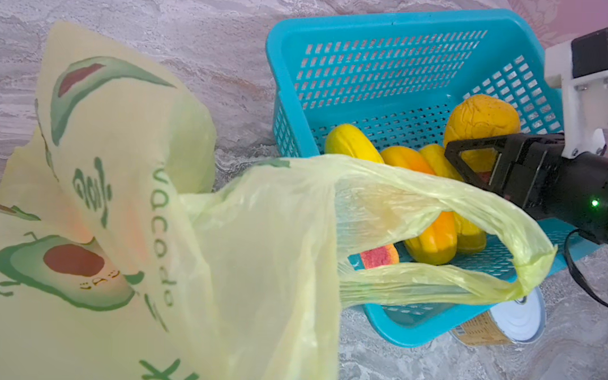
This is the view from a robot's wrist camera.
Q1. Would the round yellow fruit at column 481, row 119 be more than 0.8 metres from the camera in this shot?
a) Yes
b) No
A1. b) No

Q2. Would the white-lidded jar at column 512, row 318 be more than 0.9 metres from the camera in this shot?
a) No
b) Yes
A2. a) No

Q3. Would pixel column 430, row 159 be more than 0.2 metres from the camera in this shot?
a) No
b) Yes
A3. b) Yes

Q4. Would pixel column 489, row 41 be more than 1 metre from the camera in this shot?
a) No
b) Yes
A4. a) No

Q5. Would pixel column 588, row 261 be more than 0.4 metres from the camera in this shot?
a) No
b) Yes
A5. b) Yes

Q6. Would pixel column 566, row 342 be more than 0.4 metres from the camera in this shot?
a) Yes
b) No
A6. a) Yes

